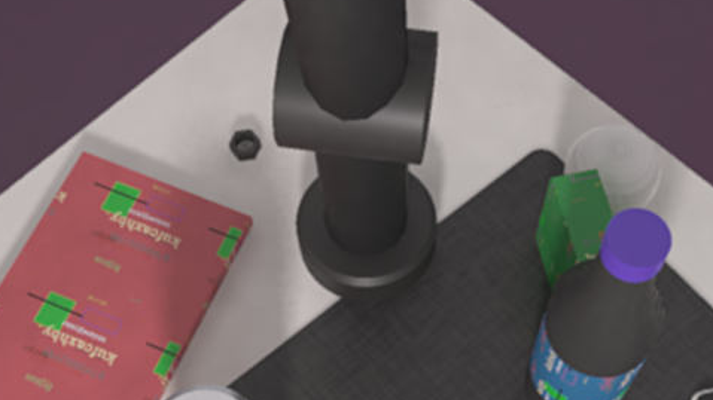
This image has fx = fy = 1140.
How far is the bottle at (599, 326) from me, looking through this camera, in m? -> 0.567 metres
From the camera, how far is the book at (96, 314), in m? -> 0.743 metres
Can you tell me which is farther away, pixel (698, 92) or pixel (555, 234)? -> pixel (698, 92)
what is distance between the book at (96, 314) and the nut at (244, 137)
Use m. -> 0.161 metres
